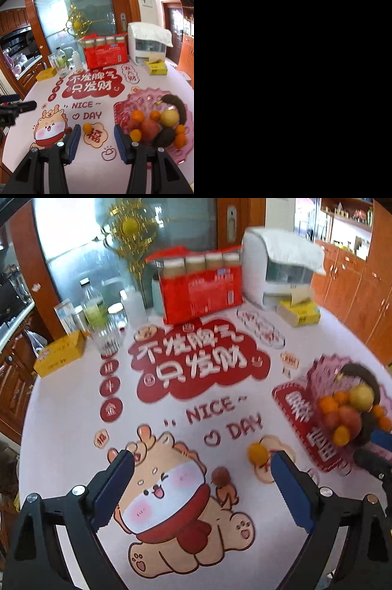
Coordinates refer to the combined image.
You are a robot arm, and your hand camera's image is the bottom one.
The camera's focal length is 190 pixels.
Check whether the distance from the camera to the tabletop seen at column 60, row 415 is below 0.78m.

yes

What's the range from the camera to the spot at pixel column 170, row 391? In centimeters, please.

about 38.5cm

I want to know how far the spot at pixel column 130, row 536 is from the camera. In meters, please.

about 0.218m

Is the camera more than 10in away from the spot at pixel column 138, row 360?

yes

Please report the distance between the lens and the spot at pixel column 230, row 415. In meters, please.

about 0.342m

